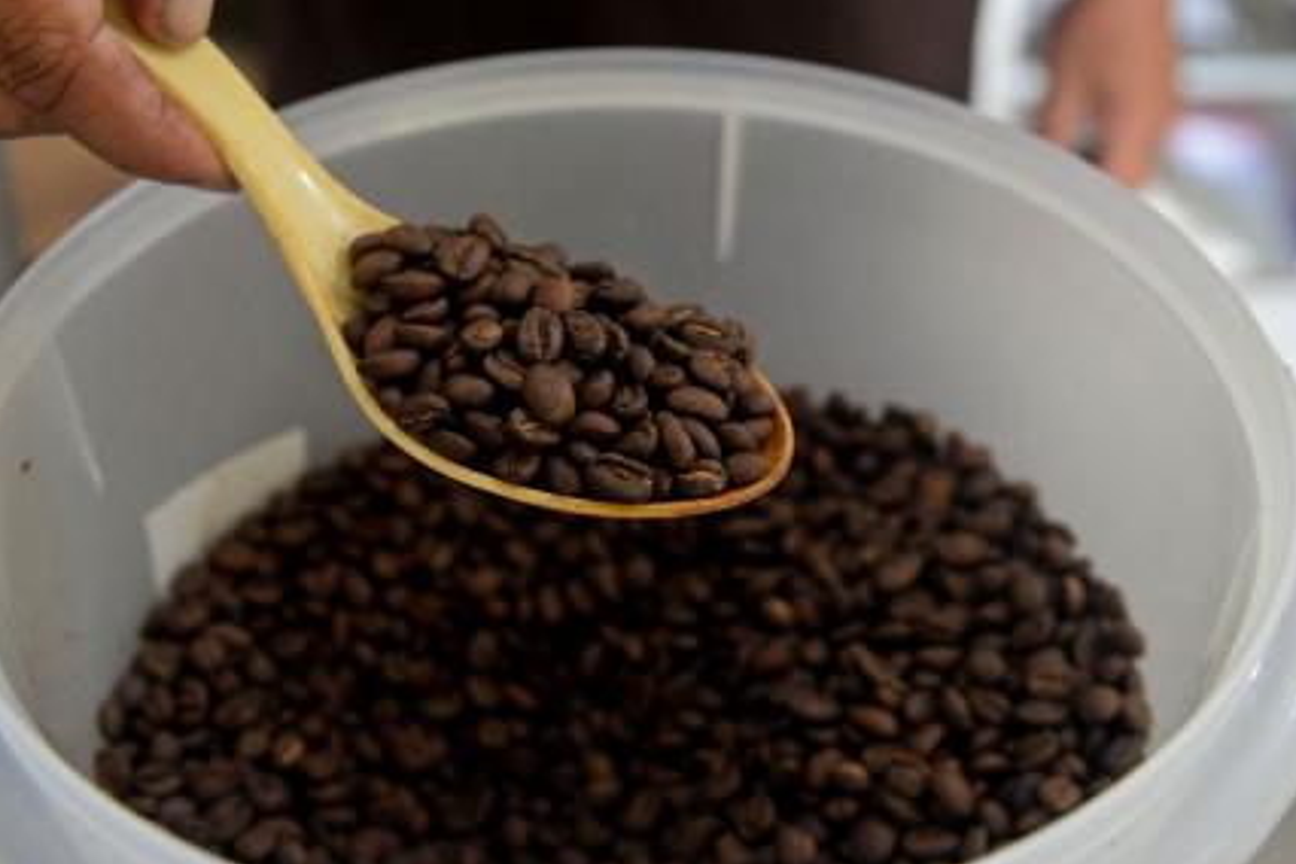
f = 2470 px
[INFO] the pile of coffee beans seen at x=634, y=686 distance from viewpoint (centimeters): 59.7
